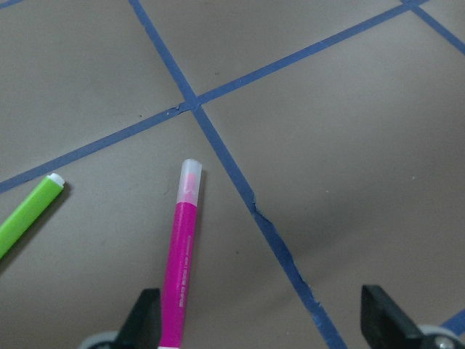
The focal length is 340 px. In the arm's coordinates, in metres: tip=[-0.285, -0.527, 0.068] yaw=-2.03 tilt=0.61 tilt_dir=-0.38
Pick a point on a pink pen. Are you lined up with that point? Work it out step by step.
Pink pen: at (178, 265)
Going straight down, the gripper lands at: (259, 314)
Gap right in the image ≈ -0.053 m
Gap up in the image ≈ 0.031 m
Image right, in the arm's axes = (cos(yaw), sin(yaw)) = (cos(-2.03), sin(-2.03)) = (-0.443, -0.896)
Image up, in the arm's axes = (-sin(yaw), cos(yaw)) = (0.896, -0.443)
Move = gap right × image right + gap up × image up = -0.053 × (-0.443, -0.896) + 0.031 × (0.896, -0.443) = (0.051, 0.034) m
Target = tip + move = (-0.285, -0.527) + (0.051, 0.034) = (-0.234, -0.493) m
Length of the move = √(0.051² + 0.034²) = 0.061 m
Lined up (within 0.02 m)? 0.061 ≥ 0.02, so no
